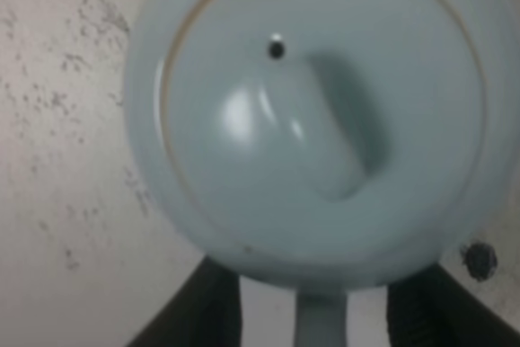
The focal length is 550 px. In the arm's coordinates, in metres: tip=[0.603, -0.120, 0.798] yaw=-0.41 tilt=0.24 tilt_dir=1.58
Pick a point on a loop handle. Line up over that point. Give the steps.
Loop handle: pixel (321, 324)
Spot straight below the gripper: (300, 269)
Error right in the image ≈ 0.004 m
Error up in the image ≈ -0.002 m
Image right, in the arm's axes = (cos(yaw), sin(yaw)) = (cos(-0.41), sin(-0.41)) = (0.917, -0.399)
Image up, in the arm's axes = (-sin(yaw), cos(yaw)) = (0.399, 0.917)
Move = error right × image right + error up × image up = 0.004 × (0.917, -0.399) + (-0.002) × (0.399, 0.917) = (0.003, -0.003) m
Goal = tip + move = (0.603, -0.120) + (0.003, -0.003) = (0.606, -0.123) m
Distance to move = √(0.003² + (-0.003)²) = 0.004 m
Lined up to begin with (within 0.02 m)? 0.004 < 0.02, so yes
